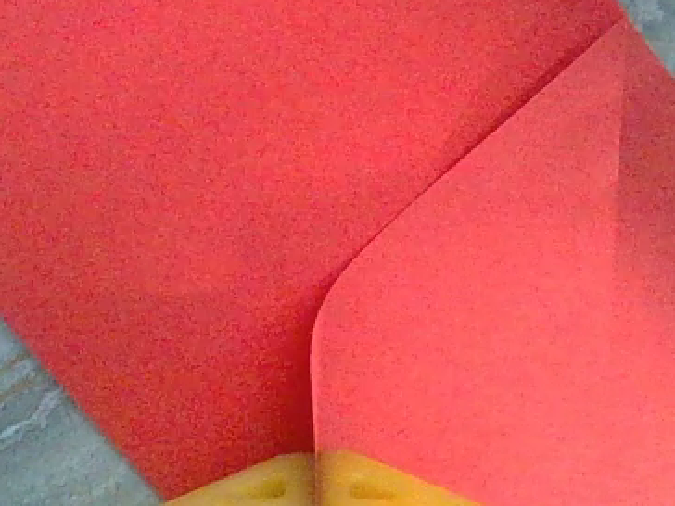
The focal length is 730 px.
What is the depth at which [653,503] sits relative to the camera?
0.11 meters

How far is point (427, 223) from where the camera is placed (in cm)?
10.1

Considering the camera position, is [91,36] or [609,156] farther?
[609,156]

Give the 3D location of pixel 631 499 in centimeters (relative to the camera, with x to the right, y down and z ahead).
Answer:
(4.3, 3.6, 11.1)

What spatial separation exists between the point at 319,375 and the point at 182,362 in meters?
0.02

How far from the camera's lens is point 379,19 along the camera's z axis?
9.9cm

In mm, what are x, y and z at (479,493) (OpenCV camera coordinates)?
(19, 33, 102)

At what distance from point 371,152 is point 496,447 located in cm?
4.4

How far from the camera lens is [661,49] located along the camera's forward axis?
119 millimetres

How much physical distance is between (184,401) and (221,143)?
1.28 inches

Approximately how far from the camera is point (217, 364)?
0.09 metres

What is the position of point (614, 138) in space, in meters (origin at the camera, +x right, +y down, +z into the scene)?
(0.042, -0.018, 0.112)

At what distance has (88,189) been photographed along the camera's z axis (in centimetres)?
8.5

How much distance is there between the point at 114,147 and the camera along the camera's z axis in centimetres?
8.6

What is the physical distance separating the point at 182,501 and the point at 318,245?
1.42 inches

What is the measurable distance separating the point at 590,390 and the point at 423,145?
0.04m

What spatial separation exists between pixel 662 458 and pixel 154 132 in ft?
0.29

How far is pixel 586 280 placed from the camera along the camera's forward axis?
109 mm

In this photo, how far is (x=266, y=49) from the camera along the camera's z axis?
0.09m

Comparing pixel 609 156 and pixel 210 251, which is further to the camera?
pixel 609 156

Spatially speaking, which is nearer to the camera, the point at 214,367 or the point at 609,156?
the point at 214,367
